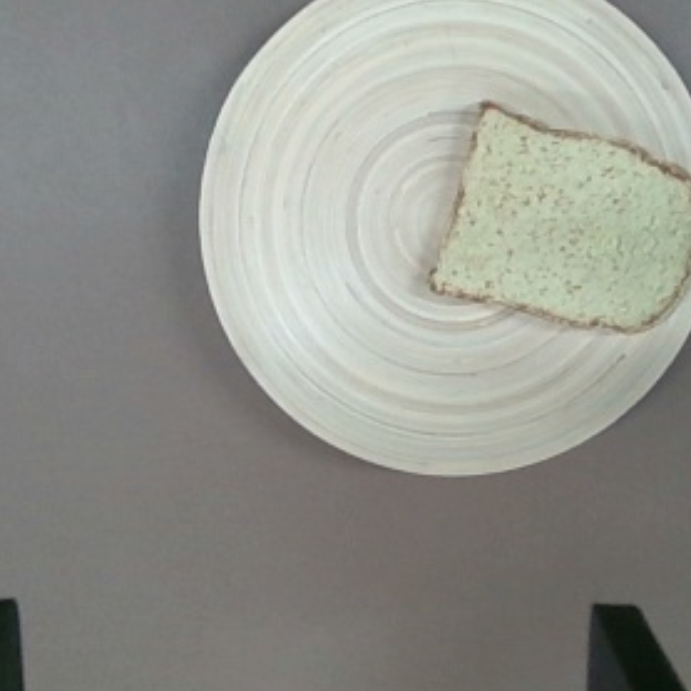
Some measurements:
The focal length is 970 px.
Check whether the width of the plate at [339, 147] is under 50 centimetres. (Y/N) Y
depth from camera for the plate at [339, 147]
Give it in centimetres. 58.1 centimetres
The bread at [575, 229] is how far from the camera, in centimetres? 56.3 centimetres
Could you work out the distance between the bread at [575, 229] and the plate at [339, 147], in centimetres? 14.8 centimetres
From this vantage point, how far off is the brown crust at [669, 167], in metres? 0.549 metres
